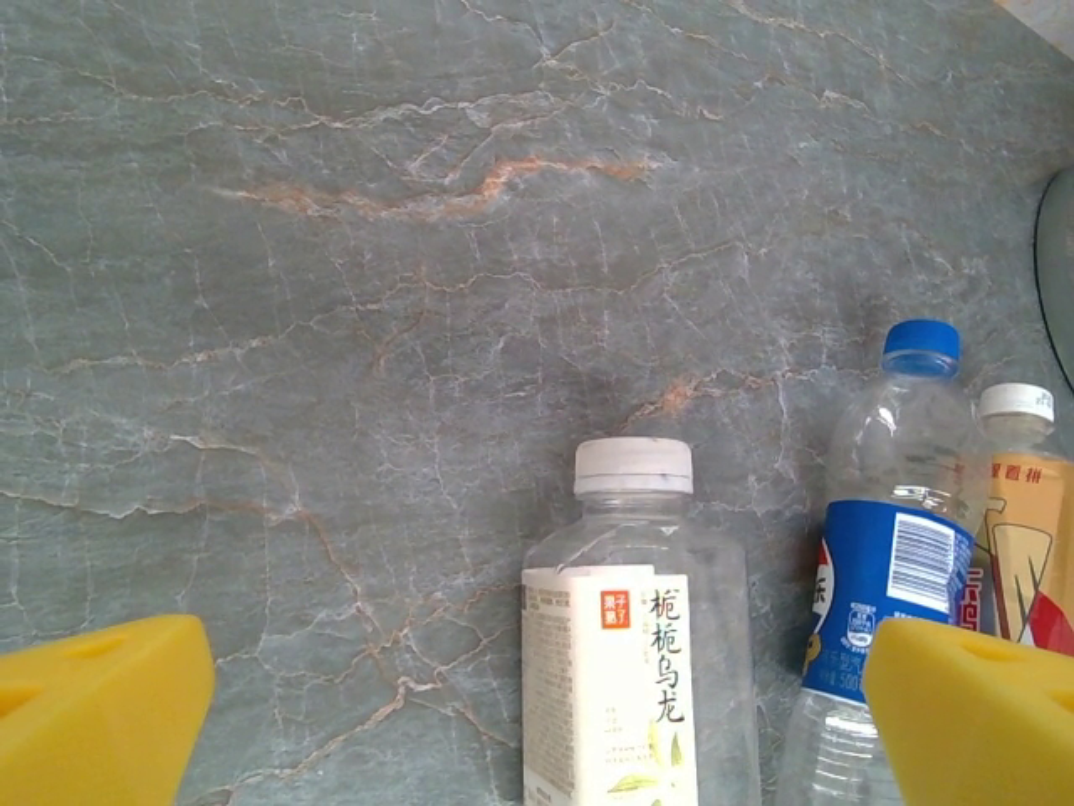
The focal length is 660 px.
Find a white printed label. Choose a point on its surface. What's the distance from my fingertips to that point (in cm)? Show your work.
Where the fingertips would meet: pixel (537, 649), depth ≈ 9.4 cm
White printed label: pixel (606, 630), depth ≈ 19.1 cm
Ahead = object depth − fingertip depth = 19.1 − 9.4 = 9.7 cm
Right of the fingertips ≈ 2.1 cm
Down from the fingertips ≈ 3.1 cm
Total distance = √(ahead² + right² + down²) = √(9.7² + 2.1² + 3.1²) = 10.4 cm
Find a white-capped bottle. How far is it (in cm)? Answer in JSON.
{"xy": [640, 717], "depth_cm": 18.8}
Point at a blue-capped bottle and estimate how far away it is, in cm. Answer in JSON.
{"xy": [908, 454], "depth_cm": 26.6}
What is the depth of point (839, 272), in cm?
33.6
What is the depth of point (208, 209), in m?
0.20
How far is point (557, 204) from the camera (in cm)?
26.4
